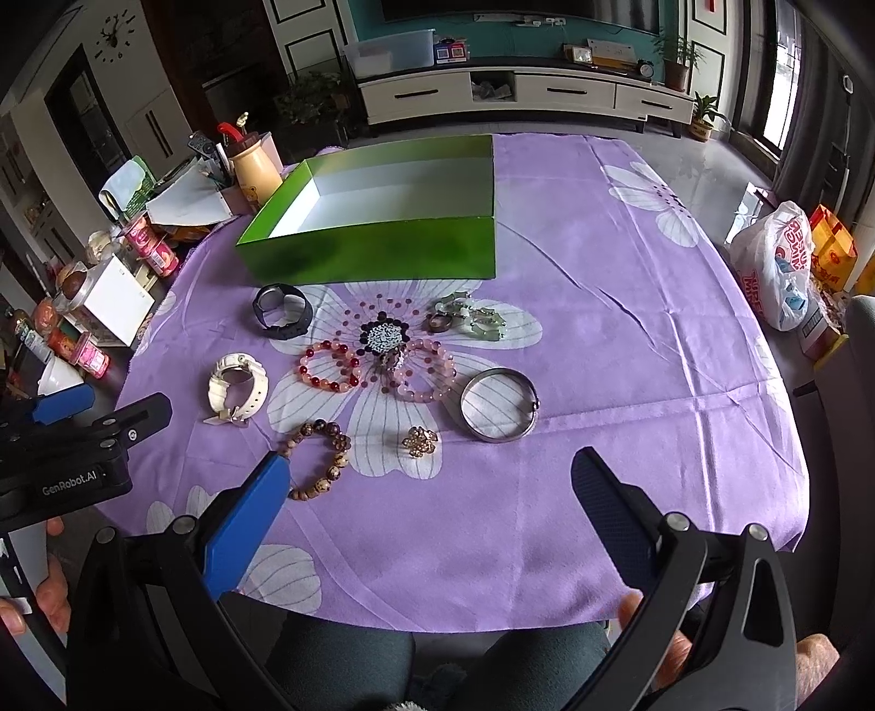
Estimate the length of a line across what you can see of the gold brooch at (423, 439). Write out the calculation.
Physical span ≈ 2.4 cm
Edge pixels: (411, 457), (430, 429)
Apparent span = √((430 − 411)² + (457 − 429)²) = 34 px
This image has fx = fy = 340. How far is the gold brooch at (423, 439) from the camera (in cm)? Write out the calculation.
Distance from the camera = focal length × physical span ÷ apparent span = 340 × 2.4 ÷ 34 = 24.0 cm
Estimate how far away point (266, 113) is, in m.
2.574
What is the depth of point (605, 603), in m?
0.157
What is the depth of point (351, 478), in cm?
23.5
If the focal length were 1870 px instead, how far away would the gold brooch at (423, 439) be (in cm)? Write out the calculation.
Distance from the camera = focal length × physical span ÷ apparent span = 1870 × 2.4 ÷ 34 = 132.0 cm
